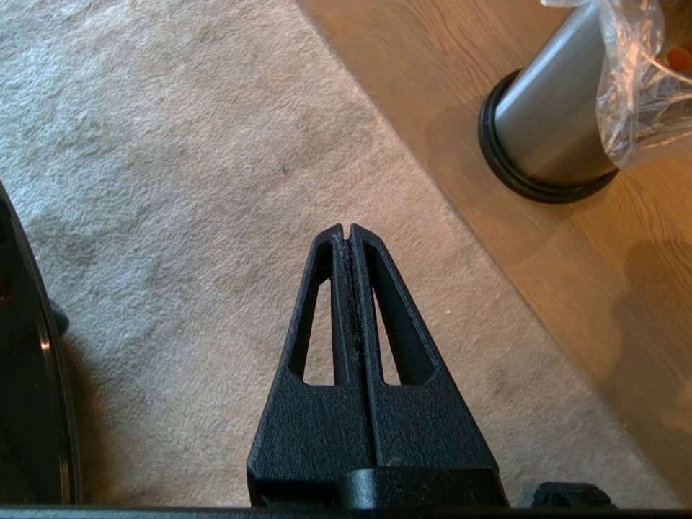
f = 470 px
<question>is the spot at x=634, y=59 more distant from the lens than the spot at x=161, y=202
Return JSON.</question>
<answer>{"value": false}</answer>
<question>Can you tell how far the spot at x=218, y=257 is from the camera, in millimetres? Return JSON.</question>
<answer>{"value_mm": 697}</answer>
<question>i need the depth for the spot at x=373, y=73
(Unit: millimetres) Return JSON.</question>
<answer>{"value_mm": 794}</answer>
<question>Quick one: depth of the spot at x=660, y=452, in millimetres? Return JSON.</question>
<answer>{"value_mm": 705}</answer>
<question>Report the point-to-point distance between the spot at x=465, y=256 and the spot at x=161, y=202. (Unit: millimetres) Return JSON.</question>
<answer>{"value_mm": 471}</answer>
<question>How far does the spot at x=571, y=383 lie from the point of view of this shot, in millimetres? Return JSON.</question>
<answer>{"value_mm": 711}</answer>
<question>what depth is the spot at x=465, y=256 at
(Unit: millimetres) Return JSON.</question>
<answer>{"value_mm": 736}</answer>
